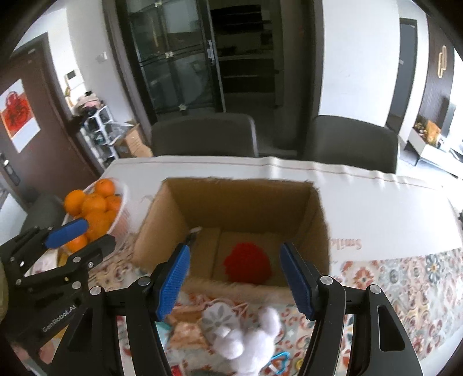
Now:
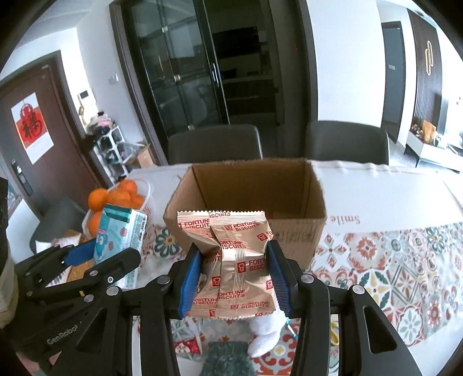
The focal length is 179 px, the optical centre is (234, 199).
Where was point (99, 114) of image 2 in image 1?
[86, 94]
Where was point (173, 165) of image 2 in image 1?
[157, 157]
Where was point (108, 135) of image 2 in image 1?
[95, 116]
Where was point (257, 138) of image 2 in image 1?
[252, 133]
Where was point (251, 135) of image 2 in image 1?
[245, 128]
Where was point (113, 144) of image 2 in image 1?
[101, 125]
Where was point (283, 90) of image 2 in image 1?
[285, 72]
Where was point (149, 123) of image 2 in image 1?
[138, 102]
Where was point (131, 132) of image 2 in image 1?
[120, 111]
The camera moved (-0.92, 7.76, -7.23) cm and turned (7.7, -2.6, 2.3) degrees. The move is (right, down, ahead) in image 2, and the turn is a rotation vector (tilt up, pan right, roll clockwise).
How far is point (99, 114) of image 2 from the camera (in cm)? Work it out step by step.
In image 1: (86, 94)
Lens distortion: too large to triangulate
Depth by eye ≈ 137.6 cm
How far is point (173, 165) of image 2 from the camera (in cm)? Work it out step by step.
In image 1: (157, 157)
Lens distortion: too large to triangulate
Depth by eye ≈ 69.5 cm
